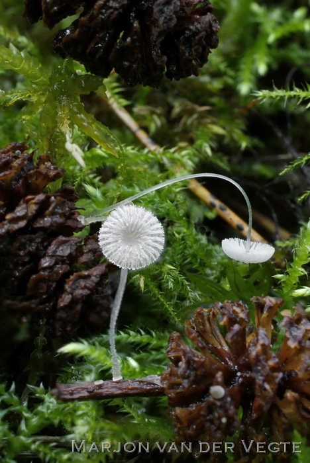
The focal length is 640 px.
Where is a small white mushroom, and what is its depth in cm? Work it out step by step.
Position in the image: (128, 253)
Endpoints: (113, 379), (136, 206)
Size in the image = sqrt((136 - 113)**2 + (379 - 206)**2) = 175 px
Real size ~ 1.4 cm
Distance from the camera = focal length * real size / size in the image = 640 * 1.4 / 175 = 5.1 cm
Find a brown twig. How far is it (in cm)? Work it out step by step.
Position in the image: (193, 183)
Endpoints: (105, 92), (267, 241)
Size in the image = sqrt((267 - 105)**2 + (241 - 92)**2) = 220 px
Real size ~ 2.4 cm
Distance from the camera = focal length * real size / size in the image = 640 * 2.4 / 220 = 7.0 cm
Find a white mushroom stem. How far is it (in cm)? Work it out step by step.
Position in the image: (169, 182)
Endpoints: (85, 218), (248, 197)
Size in the image = sqrt((248 - 85)**2 + (218 - 197)**2) = 164 px
Real size ~ 1.4 cm
Distance from the camera = focal length * real size / size in the image = 640 * 1.4 / 164 = 5.5 cm
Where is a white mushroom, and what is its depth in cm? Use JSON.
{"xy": [246, 253], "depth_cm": 5.4}
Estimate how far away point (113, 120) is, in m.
0.078
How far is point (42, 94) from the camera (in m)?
0.059
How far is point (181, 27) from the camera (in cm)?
5.4
